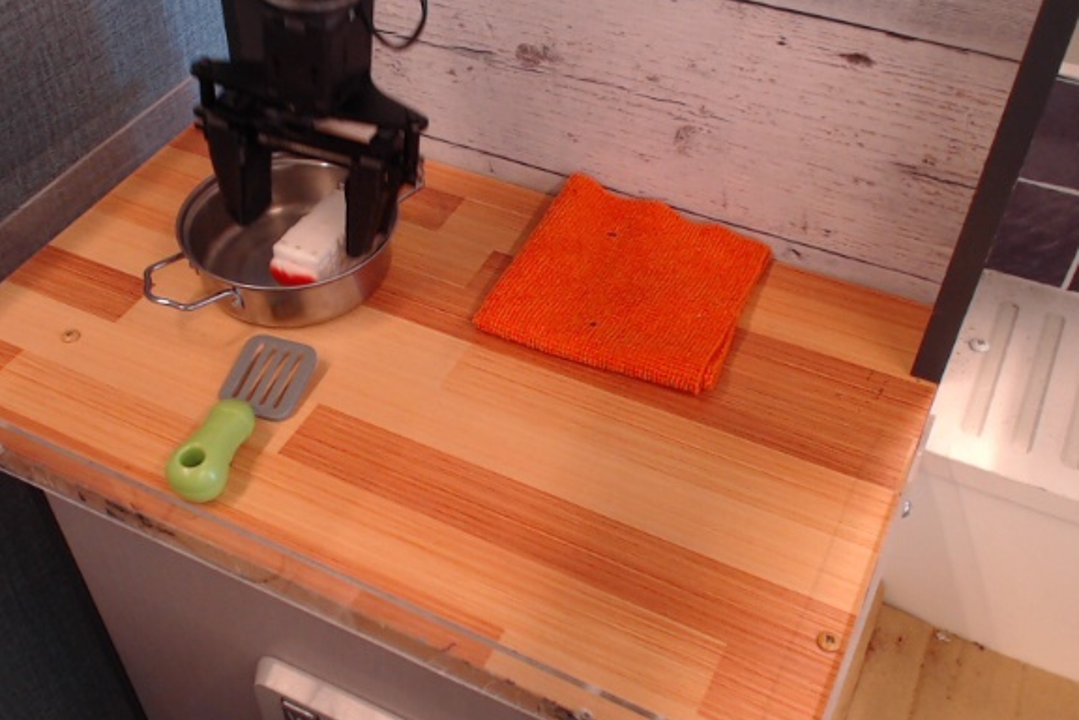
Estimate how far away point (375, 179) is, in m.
0.46
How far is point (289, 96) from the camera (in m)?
0.45
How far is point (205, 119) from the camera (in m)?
0.48
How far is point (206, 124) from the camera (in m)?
0.48
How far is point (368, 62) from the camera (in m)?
0.47
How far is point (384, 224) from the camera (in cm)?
49.8
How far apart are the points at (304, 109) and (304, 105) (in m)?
0.002
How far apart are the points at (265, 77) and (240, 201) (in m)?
0.06
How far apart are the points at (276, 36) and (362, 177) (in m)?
0.06
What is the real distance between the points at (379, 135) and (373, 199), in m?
0.03
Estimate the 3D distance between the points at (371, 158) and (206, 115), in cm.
7.3
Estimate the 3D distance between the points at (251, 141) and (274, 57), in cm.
4.7
